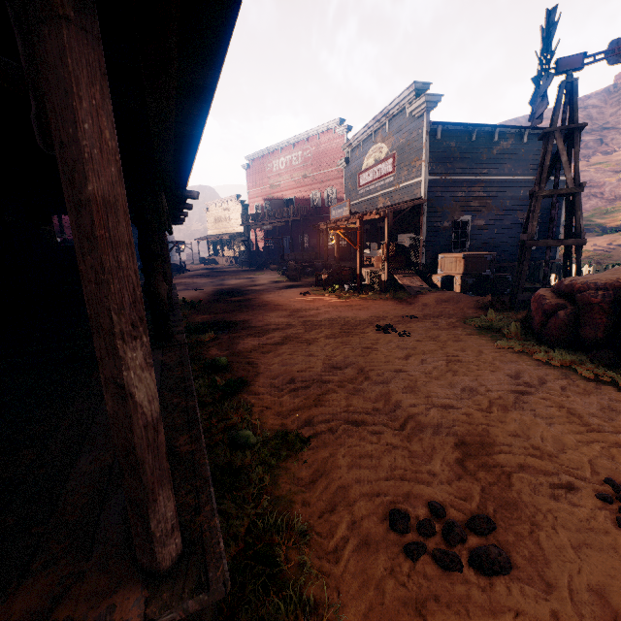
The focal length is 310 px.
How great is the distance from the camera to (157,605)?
1.36 metres

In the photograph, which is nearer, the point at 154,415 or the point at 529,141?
the point at 154,415

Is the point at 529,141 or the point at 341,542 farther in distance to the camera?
the point at 529,141

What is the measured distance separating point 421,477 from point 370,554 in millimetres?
1059

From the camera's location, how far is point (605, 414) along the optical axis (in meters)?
4.30

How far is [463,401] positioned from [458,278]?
9761 mm

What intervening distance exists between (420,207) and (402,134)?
397cm

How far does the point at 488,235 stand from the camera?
49.2 ft

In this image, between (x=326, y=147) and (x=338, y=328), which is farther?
(x=326, y=147)

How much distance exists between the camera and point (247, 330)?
9305mm

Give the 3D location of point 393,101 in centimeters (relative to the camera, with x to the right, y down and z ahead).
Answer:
(396, -999, 1483)

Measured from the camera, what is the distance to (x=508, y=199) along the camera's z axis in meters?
14.9

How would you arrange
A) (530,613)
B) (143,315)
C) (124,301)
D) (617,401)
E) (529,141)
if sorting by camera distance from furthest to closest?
(529,141) > (617,401) > (530,613) > (143,315) > (124,301)

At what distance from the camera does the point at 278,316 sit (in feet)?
35.5

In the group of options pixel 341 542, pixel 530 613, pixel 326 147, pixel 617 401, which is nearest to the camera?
pixel 530 613

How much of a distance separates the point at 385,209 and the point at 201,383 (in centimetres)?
1110

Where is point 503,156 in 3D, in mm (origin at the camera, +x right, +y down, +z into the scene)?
(8902, -7109, 14352)

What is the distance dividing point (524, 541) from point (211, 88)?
4377 millimetres

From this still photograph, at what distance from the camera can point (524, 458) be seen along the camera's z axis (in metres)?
3.49

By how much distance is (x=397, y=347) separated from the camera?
727 centimetres

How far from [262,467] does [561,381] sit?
5.10 metres

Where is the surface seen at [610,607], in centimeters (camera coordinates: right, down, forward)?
(204, 202, 211)

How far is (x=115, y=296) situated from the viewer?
3.91ft
